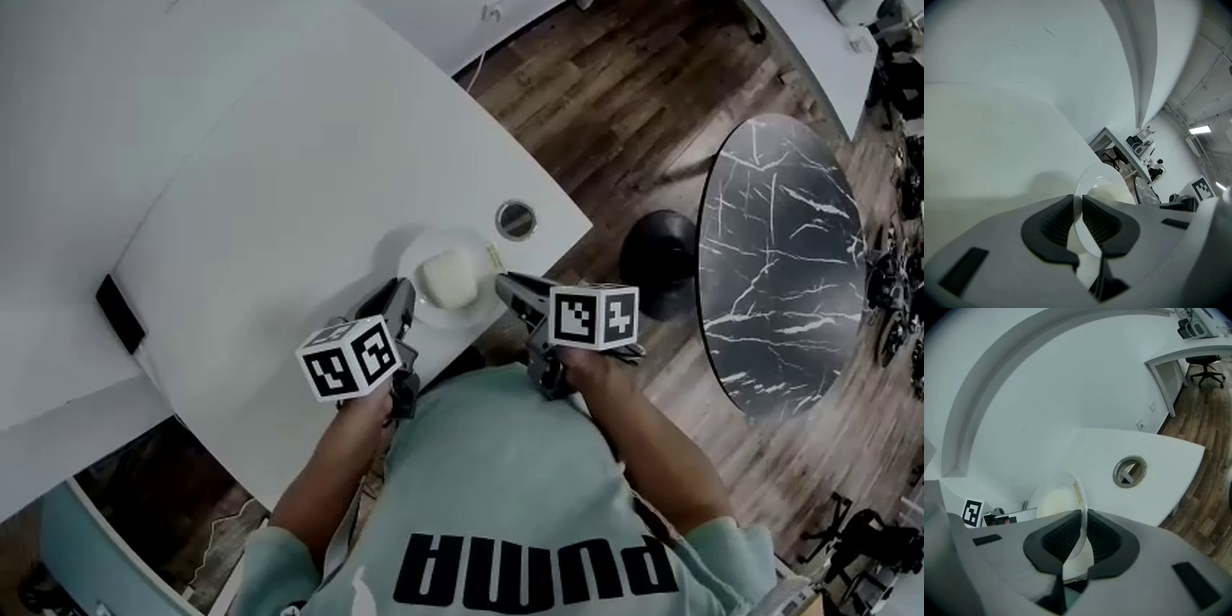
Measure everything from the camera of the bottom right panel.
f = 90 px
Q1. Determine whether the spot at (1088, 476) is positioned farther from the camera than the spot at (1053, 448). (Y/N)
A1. N.

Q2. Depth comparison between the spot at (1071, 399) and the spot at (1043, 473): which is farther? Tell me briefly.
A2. My answer is the spot at (1043, 473).

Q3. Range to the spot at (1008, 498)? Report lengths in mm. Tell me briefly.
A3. Roughly 624 mm.

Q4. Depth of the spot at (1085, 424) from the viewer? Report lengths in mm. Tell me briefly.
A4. I'd say 586 mm.

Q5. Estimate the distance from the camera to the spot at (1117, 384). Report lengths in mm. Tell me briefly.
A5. 521 mm.

